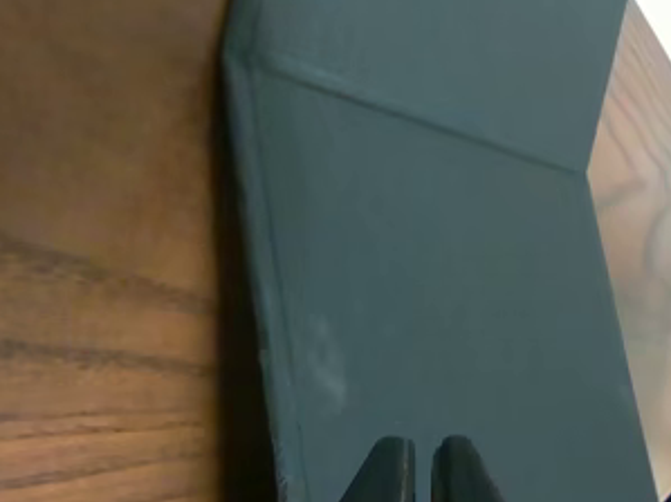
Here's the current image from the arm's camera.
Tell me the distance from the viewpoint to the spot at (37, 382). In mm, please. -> 121 mm
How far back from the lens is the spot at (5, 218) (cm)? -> 11.0 cm
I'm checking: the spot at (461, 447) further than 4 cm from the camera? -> yes
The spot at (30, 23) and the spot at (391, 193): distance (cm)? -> 9.1 cm
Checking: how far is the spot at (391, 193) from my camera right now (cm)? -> 17.5 cm
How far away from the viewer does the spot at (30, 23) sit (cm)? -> 10.4 cm
